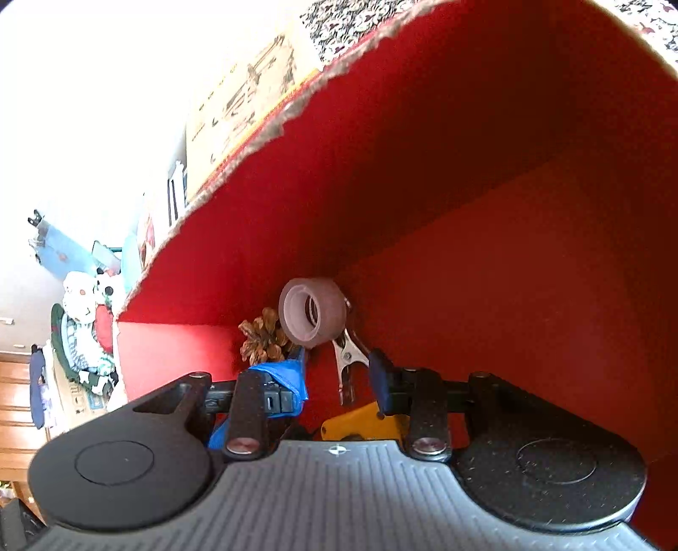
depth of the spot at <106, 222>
22.9 inches.
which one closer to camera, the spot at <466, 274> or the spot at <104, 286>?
The spot at <466, 274>.
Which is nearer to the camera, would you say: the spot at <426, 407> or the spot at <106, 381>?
The spot at <426, 407>.
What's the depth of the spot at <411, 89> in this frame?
3.6 inches.
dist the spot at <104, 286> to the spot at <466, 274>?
22.5 inches.
